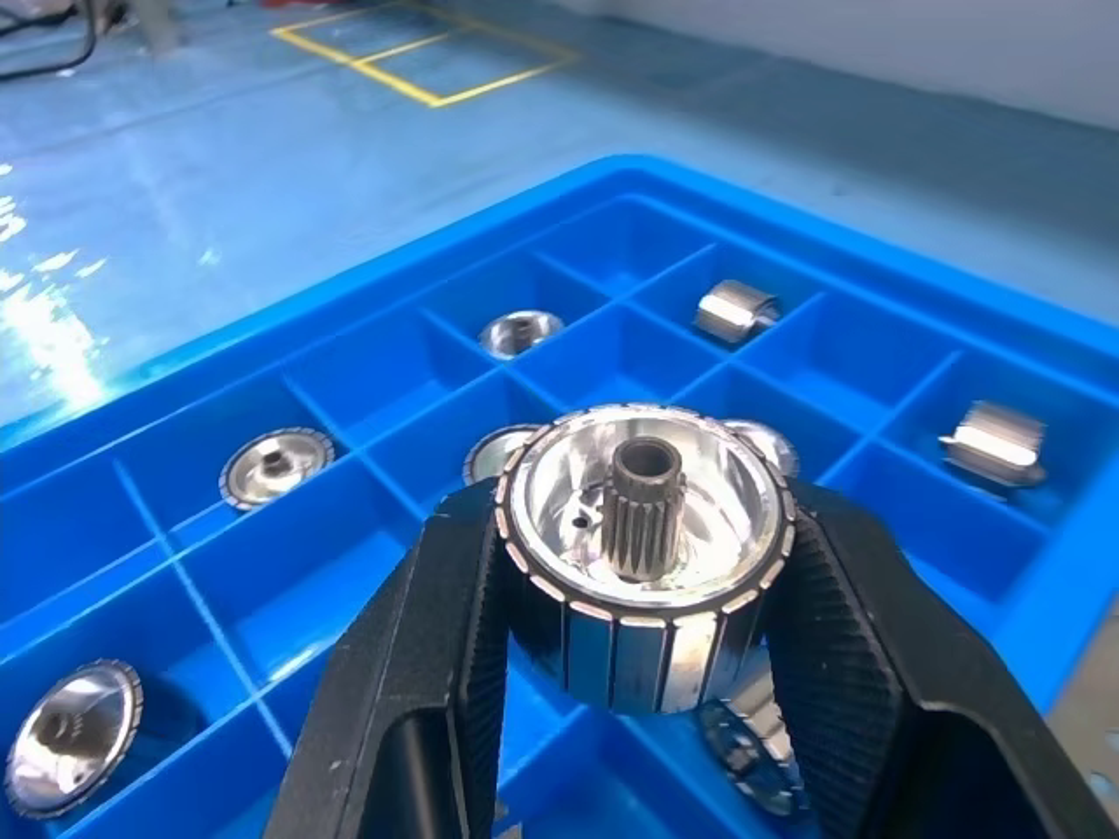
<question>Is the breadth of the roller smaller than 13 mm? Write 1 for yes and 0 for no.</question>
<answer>0</answer>
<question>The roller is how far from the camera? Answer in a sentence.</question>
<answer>It's about 79 mm away.</answer>
